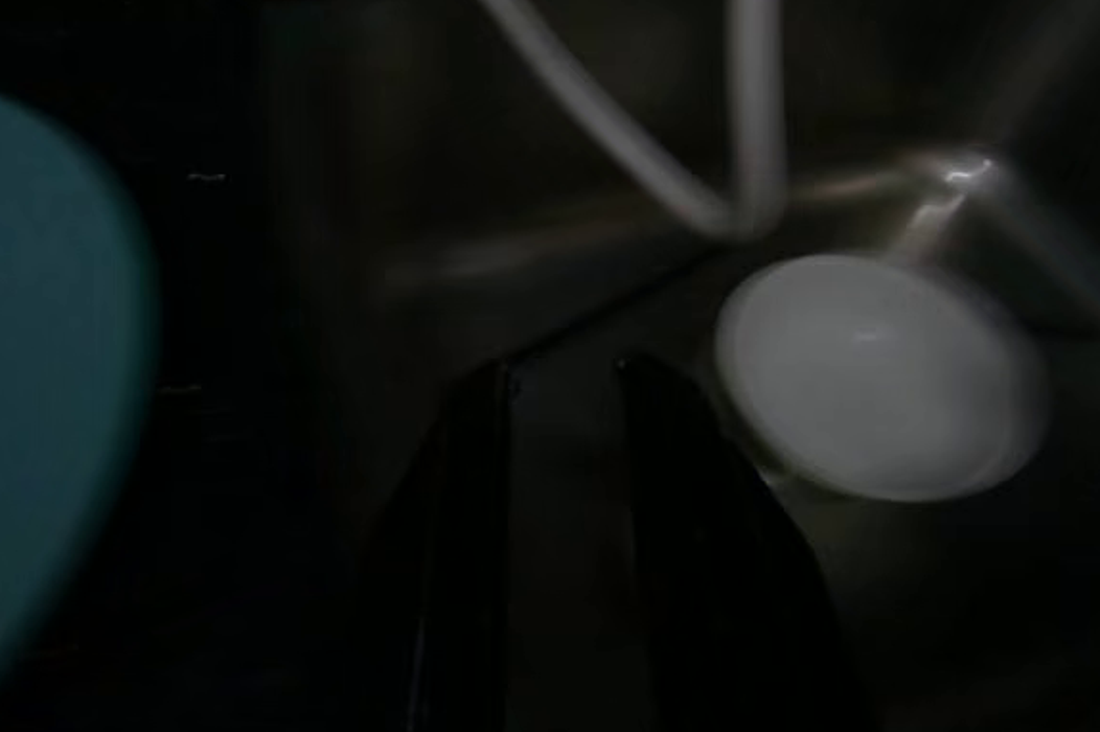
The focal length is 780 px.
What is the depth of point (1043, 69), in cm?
46.8
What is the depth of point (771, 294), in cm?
45.3
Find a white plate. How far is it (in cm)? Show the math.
Position in the image: (882, 378)
Edges: (715, 360), (1047, 397)
Apparent size = √((1047 − 715)² + (397 − 360)²) = 334 px
True size ≈ 19.2 cm
Distance = focal length × true size ÷ apparent size = 780 × 19.2 ÷ 334 = 44.8 cm
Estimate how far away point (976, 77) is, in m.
0.481
